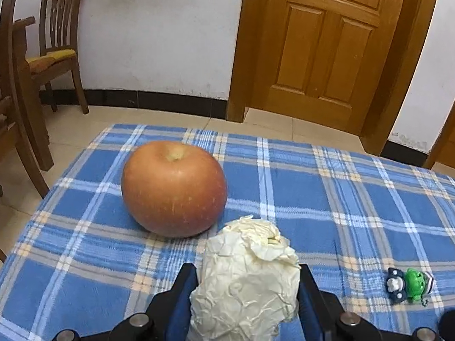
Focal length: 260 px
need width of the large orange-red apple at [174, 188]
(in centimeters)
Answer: The large orange-red apple at [174, 188]: about 7.3 cm.
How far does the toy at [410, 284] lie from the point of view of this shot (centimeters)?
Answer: 16.5 cm.
